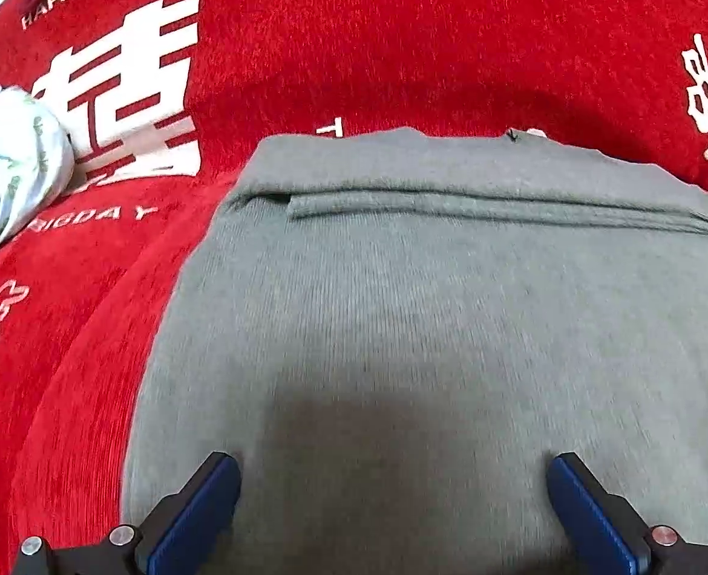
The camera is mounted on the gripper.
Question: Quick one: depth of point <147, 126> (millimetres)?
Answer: 434 millimetres

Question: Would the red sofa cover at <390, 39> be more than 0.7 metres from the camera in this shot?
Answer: no

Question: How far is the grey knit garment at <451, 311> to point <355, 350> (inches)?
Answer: 1.7 inches

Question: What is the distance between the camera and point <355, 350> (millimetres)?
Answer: 140 millimetres

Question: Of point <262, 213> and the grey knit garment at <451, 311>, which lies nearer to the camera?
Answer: the grey knit garment at <451, 311>

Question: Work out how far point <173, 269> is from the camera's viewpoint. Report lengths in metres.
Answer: 0.214 metres

